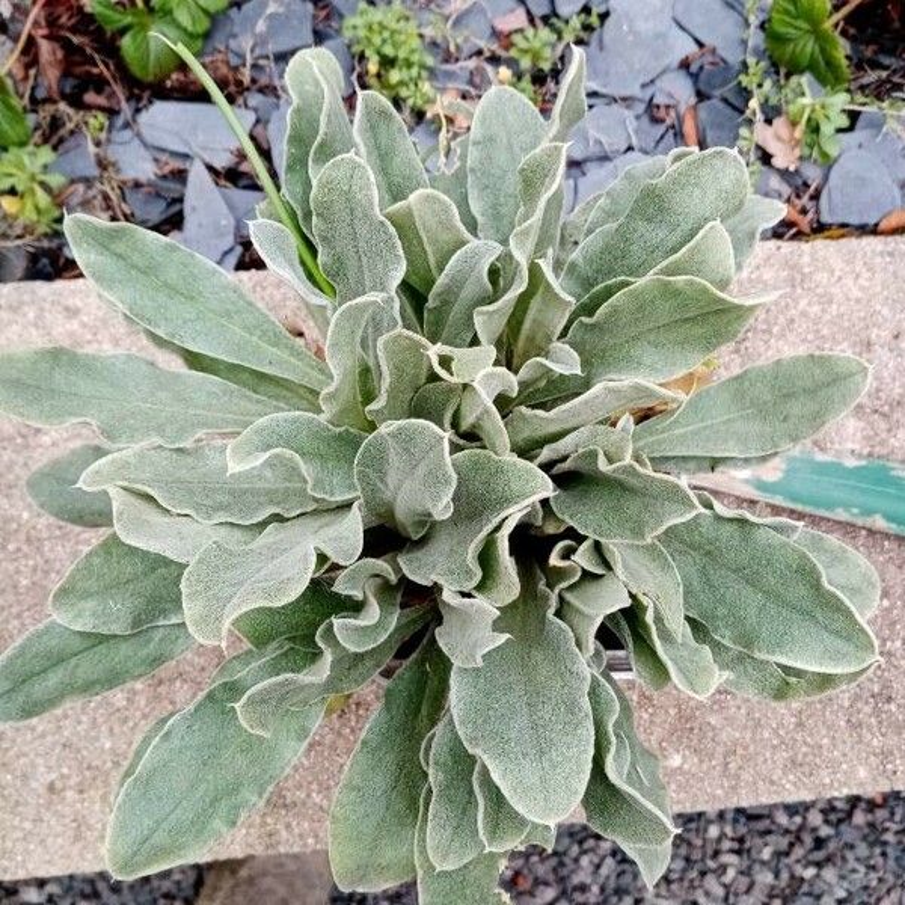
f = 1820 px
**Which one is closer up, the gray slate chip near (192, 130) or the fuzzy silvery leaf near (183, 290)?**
The fuzzy silvery leaf.

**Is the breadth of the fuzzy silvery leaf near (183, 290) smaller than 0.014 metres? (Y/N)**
N.

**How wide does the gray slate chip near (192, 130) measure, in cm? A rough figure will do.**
Approx. 2 centimetres.

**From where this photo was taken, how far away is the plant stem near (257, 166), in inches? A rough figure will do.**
Approx. 22 inches.

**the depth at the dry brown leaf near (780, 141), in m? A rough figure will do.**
Approx. 0.79 metres.

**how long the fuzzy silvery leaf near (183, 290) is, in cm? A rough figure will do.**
Approx. 9 centimetres.

